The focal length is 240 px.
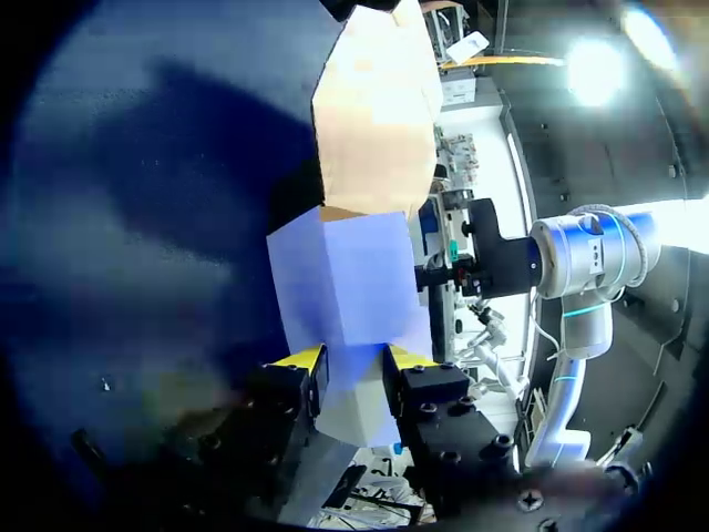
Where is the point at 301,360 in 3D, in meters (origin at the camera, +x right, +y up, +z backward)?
(-0.023, -0.043, -0.092)

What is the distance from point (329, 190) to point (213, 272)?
68 mm

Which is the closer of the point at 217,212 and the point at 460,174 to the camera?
the point at 217,212

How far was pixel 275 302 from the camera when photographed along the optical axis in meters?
0.127

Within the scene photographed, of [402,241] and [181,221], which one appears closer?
[181,221]

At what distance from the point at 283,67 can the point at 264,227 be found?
15.1 centimetres

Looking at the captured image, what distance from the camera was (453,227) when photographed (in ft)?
14.413

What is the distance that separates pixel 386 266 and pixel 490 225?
0.175 metres

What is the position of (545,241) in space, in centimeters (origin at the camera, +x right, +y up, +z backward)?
(20.7, 2.1, -19.4)

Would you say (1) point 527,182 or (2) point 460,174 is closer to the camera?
(1) point 527,182

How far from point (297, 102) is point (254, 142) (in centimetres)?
7.8

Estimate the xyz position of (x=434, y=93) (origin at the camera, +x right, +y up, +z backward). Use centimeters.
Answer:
(8.2, 17.5, -19.1)

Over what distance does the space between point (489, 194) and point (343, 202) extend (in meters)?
5.096

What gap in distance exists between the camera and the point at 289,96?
0.503 feet

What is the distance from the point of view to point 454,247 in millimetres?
4154

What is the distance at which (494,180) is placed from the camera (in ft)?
13.452

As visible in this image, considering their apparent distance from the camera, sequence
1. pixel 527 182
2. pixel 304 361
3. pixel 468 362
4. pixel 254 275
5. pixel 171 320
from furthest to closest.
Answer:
pixel 527 182
pixel 468 362
pixel 254 275
pixel 304 361
pixel 171 320

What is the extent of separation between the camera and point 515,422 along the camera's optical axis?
384.3 centimetres

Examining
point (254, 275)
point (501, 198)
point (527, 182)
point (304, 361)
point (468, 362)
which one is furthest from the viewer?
point (501, 198)

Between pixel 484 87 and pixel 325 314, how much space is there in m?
5.570

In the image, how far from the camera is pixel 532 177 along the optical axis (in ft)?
11.526

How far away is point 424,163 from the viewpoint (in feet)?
0.771

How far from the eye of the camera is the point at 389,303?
0.114 m
